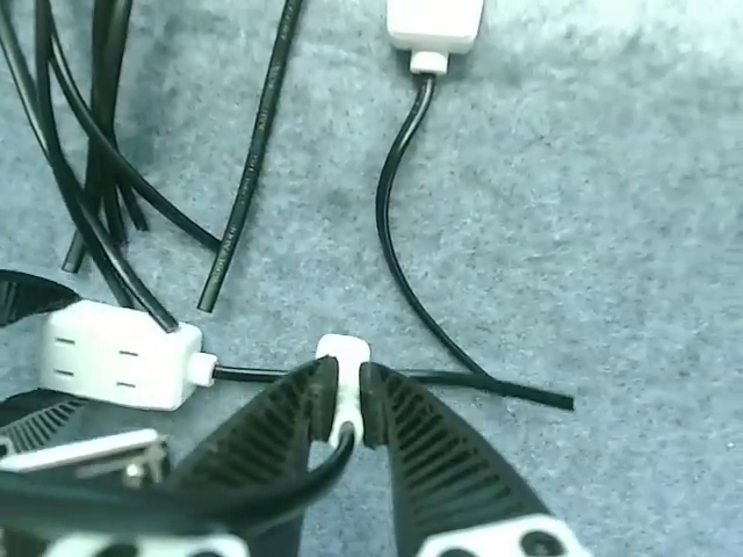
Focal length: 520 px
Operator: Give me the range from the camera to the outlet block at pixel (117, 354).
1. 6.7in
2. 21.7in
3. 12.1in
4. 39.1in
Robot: 1
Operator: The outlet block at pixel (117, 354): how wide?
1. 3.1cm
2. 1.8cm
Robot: 1
